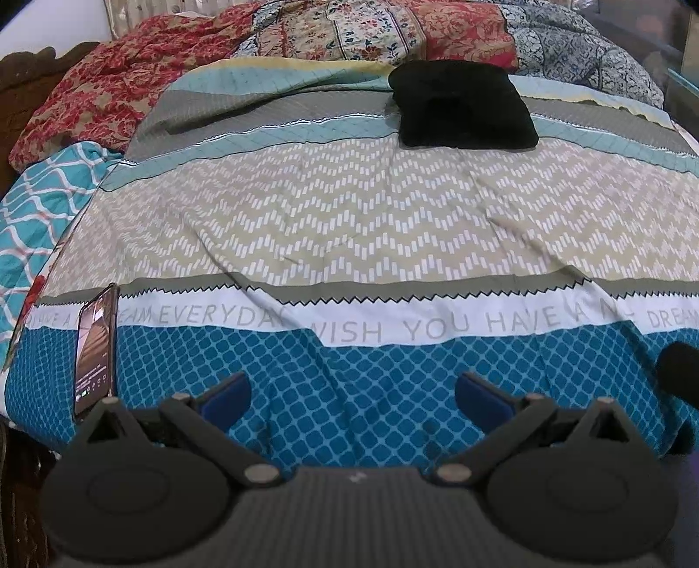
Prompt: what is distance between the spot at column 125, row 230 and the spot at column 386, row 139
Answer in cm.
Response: About 38.7 cm.

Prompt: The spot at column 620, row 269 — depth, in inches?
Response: Around 9.3 in.

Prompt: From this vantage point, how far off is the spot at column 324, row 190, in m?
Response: Roughly 0.349 m from the viewpoint.

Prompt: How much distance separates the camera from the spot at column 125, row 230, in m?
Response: The spot at column 125, row 230 sits about 0.362 m away.

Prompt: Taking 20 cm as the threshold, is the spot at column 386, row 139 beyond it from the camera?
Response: Yes

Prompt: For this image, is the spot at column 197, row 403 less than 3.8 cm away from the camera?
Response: No

